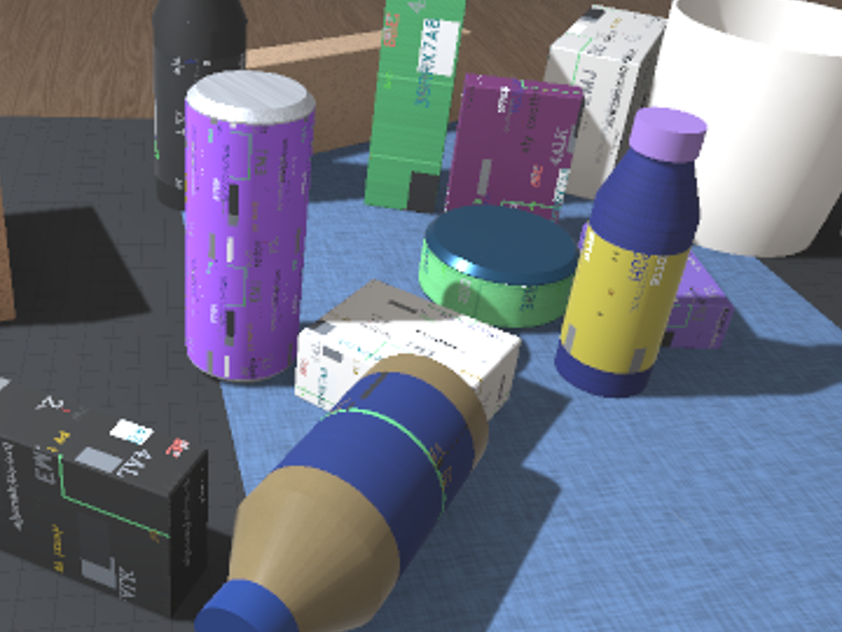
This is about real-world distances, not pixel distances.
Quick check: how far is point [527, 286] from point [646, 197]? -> Approximately 9 centimetres
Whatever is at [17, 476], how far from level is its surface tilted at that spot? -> Approximately 90°
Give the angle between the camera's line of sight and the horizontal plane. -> Approximately 32°
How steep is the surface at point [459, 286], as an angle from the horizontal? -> Approximately 90°
